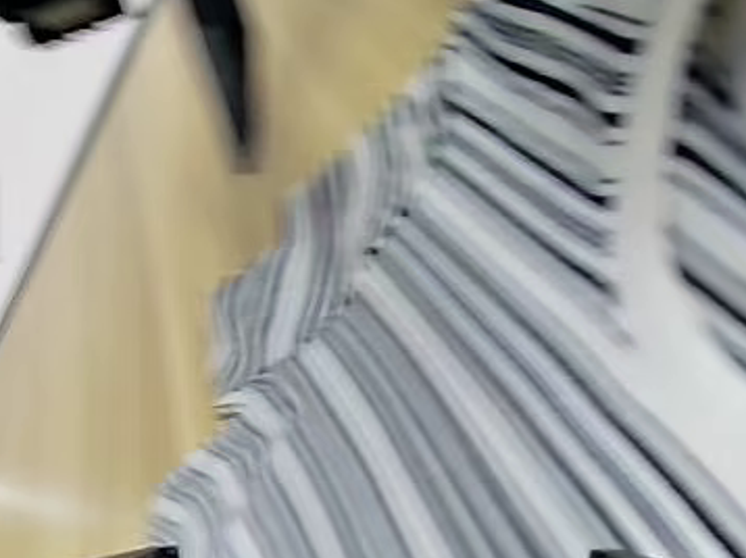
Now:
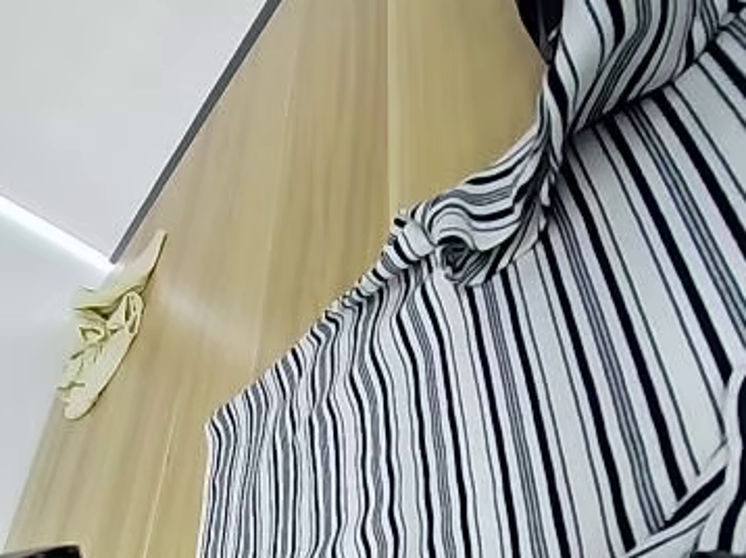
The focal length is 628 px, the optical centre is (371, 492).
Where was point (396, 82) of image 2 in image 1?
[176, 306]
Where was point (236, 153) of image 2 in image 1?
[39, 364]
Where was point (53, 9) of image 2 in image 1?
out of view
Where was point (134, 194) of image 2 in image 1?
out of view
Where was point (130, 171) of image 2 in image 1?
out of view
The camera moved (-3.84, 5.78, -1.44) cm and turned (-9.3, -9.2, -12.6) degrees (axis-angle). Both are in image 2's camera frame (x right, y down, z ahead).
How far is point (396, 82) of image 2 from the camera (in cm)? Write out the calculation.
In image 1: (176, 306)
Lens distortion: small
Without the rotation = (176, 306) rotated by (9.3, 9.2, 12.6) degrees = (330, 168)
Parallax in y = 168 - 82 = 86 px
Pixels from centre = 168 - 492 = -324 px
Depth = (focal length * move down - pixels from centre * move ahead) / parallax = (628 * 5.78 - (-324) * (-1.44)) / 86 = (3629.84 - 466.56) / 86 = 3163.28 / 86 = 36.8 cm
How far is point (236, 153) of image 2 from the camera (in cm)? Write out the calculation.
In image 1: (39, 364)
Lens distortion: small
Without the rotation = (39, 364) rotated by (9.3, 9.2, 12.6) degrees = (190, 207)
Parallax in y = 207 - 153 = 54 px
Pixels from centre = 207 - 492 = -285 px
Depth = (focal length * move down - pixels from centre * move ahead) / parallax = (628 * 5.78 - (-285) * (-1.44)) / 54 = (3629.84 - 410.4) / 54 = 3219.44 / 54 = 59.6 cm
